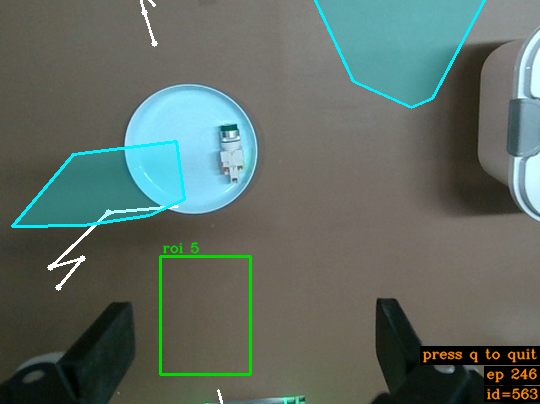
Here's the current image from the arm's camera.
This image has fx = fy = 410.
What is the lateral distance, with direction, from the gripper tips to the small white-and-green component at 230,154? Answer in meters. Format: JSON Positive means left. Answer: {"left_m": 0.062}
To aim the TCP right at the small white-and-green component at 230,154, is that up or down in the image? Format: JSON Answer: {"value": "up"}
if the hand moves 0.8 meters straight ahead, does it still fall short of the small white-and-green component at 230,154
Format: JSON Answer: {"value": false}
